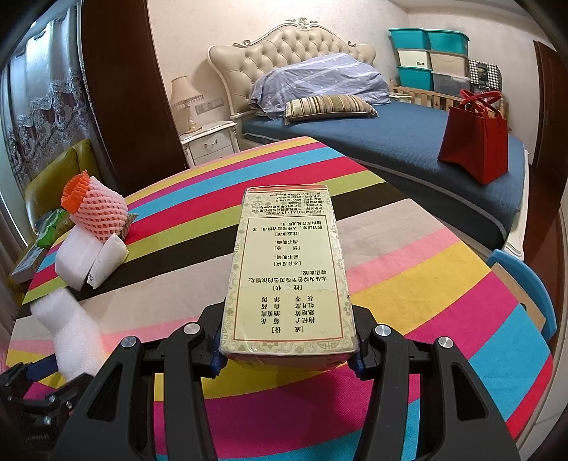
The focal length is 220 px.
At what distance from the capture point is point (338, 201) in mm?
242

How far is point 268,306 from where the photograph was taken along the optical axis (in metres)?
0.083

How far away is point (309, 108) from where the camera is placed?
3.641ft

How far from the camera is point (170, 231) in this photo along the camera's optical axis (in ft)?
0.849

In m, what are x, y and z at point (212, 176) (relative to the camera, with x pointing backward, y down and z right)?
(-0.372, -0.106, -0.134)

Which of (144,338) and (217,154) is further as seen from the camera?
(217,154)

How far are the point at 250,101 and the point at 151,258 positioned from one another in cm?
171.3

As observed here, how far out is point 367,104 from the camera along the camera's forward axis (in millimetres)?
1077

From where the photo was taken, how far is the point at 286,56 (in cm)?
153.5

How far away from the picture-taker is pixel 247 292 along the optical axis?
87 millimetres

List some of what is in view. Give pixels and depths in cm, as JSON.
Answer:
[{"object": "table", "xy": [415, 388], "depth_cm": 8.6}, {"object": "yellow printed cardboard box", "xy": [290, 273], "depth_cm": 9.3}, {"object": "tufted-headboard bed", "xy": [408, 142], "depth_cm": 70.2}]

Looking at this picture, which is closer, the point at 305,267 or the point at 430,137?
the point at 305,267

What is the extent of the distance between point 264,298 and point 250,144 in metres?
1.779

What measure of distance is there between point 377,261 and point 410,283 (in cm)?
3.4

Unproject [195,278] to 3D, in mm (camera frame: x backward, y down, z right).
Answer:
(-188, 40, -84)

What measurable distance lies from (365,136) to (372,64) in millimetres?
2283

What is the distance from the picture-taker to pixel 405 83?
2159 mm

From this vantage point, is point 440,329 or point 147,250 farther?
point 147,250
